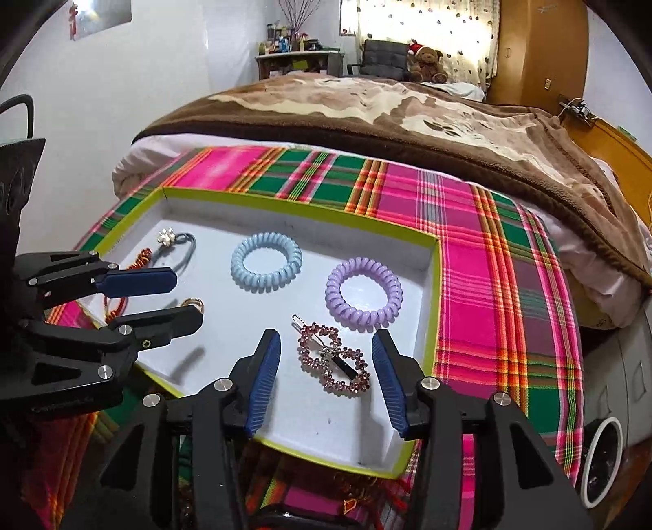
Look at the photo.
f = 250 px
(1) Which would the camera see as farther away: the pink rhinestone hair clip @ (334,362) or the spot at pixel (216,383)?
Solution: The pink rhinestone hair clip @ (334,362).
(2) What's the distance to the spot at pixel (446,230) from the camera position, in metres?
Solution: About 0.220 m.
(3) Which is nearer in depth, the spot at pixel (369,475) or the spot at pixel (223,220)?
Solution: The spot at pixel (369,475).
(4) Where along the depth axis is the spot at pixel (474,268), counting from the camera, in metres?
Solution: About 0.187 m.
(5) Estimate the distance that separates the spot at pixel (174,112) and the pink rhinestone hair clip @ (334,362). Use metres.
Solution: About 0.915 m.
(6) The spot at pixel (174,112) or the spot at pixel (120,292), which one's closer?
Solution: The spot at pixel (120,292).
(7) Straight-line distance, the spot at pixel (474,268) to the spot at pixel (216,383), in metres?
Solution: About 0.205 m.
